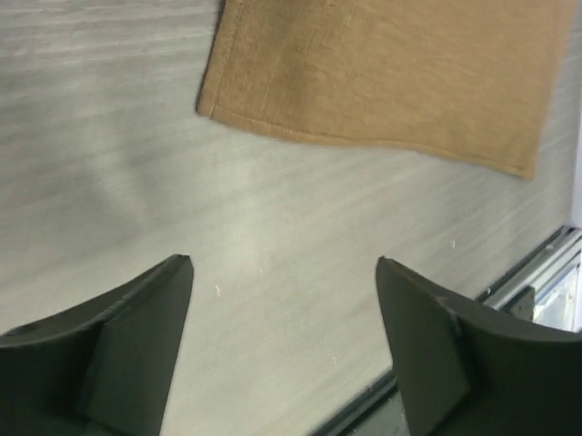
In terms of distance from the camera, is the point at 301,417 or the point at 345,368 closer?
the point at 301,417

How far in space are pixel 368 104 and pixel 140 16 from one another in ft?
0.578

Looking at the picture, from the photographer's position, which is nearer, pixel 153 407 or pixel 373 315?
pixel 153 407

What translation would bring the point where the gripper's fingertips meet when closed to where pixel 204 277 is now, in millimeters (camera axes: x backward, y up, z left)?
(-84, -19, 54)

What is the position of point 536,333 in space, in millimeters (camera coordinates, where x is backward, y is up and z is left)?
(-68, -22, -47)

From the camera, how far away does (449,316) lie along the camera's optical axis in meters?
0.084

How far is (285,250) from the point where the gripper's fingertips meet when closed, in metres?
0.118

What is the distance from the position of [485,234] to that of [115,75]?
43.4 cm

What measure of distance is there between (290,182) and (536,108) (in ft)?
1.304

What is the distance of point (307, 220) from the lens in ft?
0.903

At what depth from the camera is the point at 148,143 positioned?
198 mm

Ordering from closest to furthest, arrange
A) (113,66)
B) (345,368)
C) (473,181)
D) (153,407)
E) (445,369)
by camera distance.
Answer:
(445,369)
(153,407)
(113,66)
(345,368)
(473,181)

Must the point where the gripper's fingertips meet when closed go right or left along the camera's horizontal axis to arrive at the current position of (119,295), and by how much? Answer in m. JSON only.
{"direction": "left", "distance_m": 0.044}

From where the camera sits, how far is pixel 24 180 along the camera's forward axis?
0.169m

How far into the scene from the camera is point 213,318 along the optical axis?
24.3 cm

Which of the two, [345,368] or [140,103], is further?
[345,368]

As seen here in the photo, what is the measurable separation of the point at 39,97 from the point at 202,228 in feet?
0.351

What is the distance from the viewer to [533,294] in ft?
1.808

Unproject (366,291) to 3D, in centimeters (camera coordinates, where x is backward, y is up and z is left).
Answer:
(-33.1, -6.6, -6.9)

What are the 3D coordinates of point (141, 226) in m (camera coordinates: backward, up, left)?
(-0.204, -0.004, 0.086)

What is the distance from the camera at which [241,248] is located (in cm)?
24.6

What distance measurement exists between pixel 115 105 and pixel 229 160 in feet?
0.234

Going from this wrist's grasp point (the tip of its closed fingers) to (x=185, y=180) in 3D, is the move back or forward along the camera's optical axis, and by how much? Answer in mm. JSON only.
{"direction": "forward", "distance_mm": 65}

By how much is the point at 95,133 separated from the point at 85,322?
13.6 cm

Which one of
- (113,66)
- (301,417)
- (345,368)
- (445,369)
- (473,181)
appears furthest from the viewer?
(473,181)

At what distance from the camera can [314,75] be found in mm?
253

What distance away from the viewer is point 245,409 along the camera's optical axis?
10.79 inches
